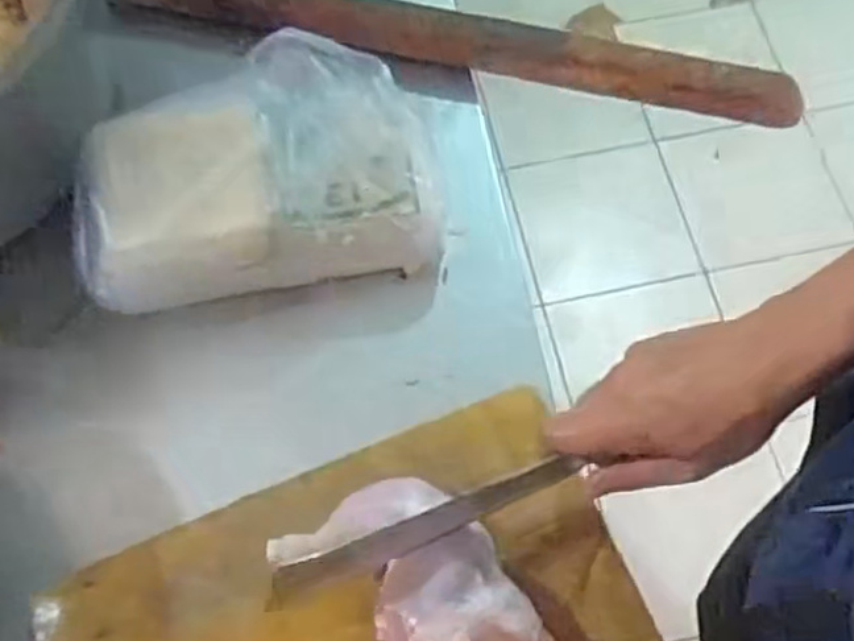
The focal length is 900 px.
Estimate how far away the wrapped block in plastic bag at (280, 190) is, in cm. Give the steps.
Edges: (73, 199), (441, 199)
True size ≈ 25.1 cm
Size in the image = 441 - 73 = 368 px
Distance from the camera = focal length · true size / size in the image = 900 · 25.1 / 368 = 61.4 cm
